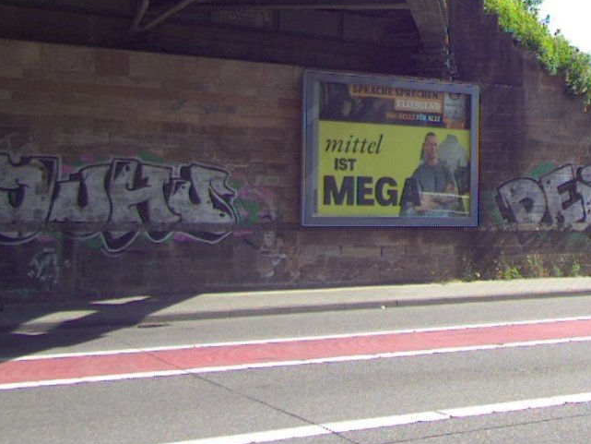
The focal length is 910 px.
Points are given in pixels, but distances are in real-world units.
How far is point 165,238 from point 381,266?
4.33m

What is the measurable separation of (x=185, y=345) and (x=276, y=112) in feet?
25.1

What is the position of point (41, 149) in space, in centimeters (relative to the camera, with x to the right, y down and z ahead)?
(-413, -117, 1554)

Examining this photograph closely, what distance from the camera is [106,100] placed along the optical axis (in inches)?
628

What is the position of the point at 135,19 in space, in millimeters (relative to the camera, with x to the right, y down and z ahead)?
(-2855, -3528, 16801)

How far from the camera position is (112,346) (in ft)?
34.2

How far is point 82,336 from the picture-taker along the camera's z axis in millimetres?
11286

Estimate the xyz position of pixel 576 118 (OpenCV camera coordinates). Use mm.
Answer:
(6389, -2240, 19979)

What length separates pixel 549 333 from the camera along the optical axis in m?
10.6

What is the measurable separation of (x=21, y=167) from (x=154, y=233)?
2.38 metres

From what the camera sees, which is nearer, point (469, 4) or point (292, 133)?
point (292, 133)

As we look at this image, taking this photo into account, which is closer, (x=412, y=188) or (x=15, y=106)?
(x=15, y=106)

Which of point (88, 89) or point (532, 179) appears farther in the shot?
point (532, 179)

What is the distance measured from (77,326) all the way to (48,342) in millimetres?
1589

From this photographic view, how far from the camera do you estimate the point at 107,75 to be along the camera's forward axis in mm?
15918

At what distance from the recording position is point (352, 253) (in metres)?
17.8

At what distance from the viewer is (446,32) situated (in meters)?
19.6

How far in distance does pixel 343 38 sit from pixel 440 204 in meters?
4.18

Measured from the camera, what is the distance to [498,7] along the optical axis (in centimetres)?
1974

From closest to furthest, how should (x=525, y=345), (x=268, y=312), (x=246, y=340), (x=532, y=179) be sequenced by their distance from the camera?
(x=525, y=345), (x=246, y=340), (x=268, y=312), (x=532, y=179)

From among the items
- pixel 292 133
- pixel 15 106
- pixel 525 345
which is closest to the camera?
pixel 525 345

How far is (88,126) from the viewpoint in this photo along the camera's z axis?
1584 cm

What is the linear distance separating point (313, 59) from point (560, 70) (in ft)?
18.1
